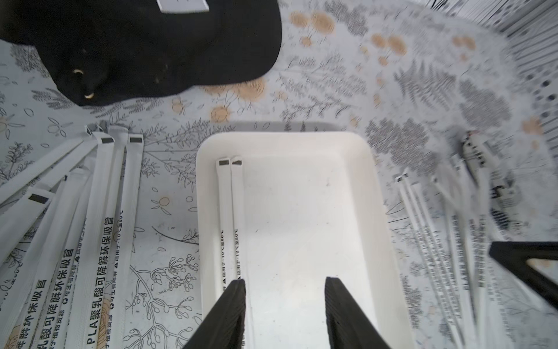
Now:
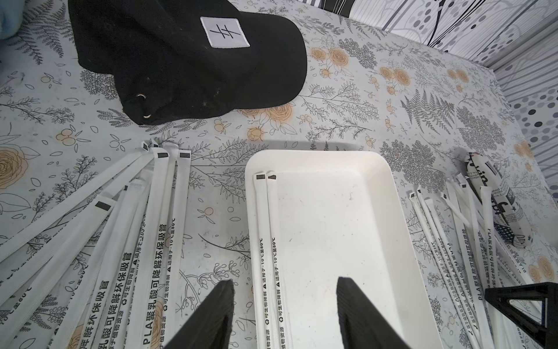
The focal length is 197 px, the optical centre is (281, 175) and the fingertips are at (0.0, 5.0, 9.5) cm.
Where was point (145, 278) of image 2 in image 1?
[89, 275]
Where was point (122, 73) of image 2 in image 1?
[49, 44]
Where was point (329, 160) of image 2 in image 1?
[303, 142]
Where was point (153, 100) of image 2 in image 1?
[89, 76]
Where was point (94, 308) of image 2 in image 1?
[29, 308]
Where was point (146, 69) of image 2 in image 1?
[79, 39]
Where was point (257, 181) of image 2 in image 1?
[220, 168]
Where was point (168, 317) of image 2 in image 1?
[116, 315]
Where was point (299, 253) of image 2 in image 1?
[265, 245]
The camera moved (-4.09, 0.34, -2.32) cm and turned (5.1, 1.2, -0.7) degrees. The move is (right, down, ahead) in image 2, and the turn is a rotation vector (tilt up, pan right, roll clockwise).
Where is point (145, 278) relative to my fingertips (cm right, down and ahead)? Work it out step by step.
Match in image 1: (89, 275)
Lens distortion: small
With the camera's turn undone = (89, 275) rotated by (-5.1, -1.2, 0.7) degrees = (69, 298)
Shift in x = 69 - 145 = -76 px
Pixels from centre = 69 - 281 = -212 px
Depth = (focal length · move right - pixels from centre · move ahead) / shift = (197 · (-4.09) - (-212) · (-2.32)) / (-76) = (-805.73 - 491.84) / (-76) = -1297.57 / (-76) = 17.1 cm
Right of the camera ≈ -11.9 cm
Down from the camera ≈ 8.4 cm
Offset = (right, down, depth) - fingertips = (-11.9, 8.4, 17.1) - (0.0, 5.0, 9.5) = (-11.9, 3.4, 7.6) cm
If I closed now, would that point be between the fingertips? no
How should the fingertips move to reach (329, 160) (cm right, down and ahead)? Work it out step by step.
Match in image 1: (303, 142)
Lens distortion: small
With the camera's turn undone = (303, 142) rotated by (-5.1, -1.2, 0.7) degrees = (299, 160)
Shift in x = 299 - 329 = -30 px
Pixels from centre = 299 - 281 = 18 px
Depth = (focal length · move right - pixels from centre · move ahead) / shift = (197 · (-4.09) - 18 · (-2.32)) / (-30) = (-805.73 - (-41.76)) / (-30) = -763.97 / (-30) = 25.5 cm
Right of the camera = (x - centre x) · depth / focal length = (329 - 281) · 25.5 / 197 = 6.2 cm
Down from the camera = (y - centre y) · depth / focal length = (160 - 175) · 25.5 / 197 = -1.9 cm
Offset = (right, down, depth) - fingertips = (6.2, -1.9, 25.5) - (0.0, 5.0, 9.5) = (6.2, -6.9, 16.0) cm
If I closed now, would that point be between the fingertips? no
